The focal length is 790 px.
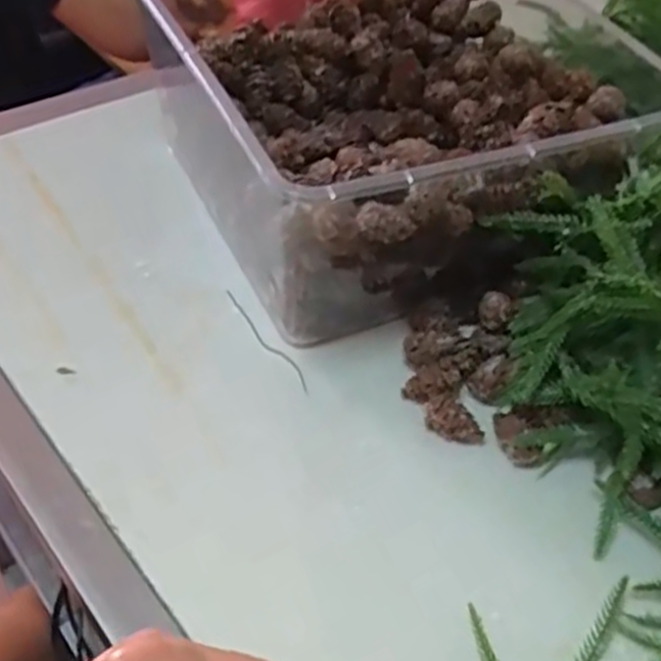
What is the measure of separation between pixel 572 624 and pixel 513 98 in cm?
34.7

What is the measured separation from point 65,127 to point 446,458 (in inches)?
16.13

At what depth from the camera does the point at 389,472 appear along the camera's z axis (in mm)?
456

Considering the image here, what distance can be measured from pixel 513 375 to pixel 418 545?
0.120 meters

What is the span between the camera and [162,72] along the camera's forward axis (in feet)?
2.295

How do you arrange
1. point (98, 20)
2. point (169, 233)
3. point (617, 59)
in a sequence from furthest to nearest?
point (98, 20) > point (617, 59) > point (169, 233)

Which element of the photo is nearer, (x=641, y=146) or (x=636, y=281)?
(x=636, y=281)

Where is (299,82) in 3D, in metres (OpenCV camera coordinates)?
(-0.022, -0.181, 0.578)

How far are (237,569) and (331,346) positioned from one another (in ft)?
0.547

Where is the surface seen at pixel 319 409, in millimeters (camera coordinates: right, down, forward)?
(-7, 48, 484)

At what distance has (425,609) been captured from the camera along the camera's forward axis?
39.4cm

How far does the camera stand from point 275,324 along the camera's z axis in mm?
513

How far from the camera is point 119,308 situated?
0.524 m

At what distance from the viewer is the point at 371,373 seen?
50.6 cm

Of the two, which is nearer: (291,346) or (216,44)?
(291,346)

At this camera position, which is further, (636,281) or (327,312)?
(327,312)

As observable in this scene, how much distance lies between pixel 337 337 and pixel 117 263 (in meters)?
0.161

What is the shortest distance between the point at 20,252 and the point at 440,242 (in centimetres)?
29.5

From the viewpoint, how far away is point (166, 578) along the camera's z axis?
0.397 m

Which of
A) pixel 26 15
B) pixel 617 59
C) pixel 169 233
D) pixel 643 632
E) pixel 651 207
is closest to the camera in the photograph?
pixel 643 632

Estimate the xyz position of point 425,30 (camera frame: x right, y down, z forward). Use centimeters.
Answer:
(7.3, -23.0, 60.4)

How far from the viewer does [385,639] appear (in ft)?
1.247

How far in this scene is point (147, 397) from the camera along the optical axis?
47.2 centimetres
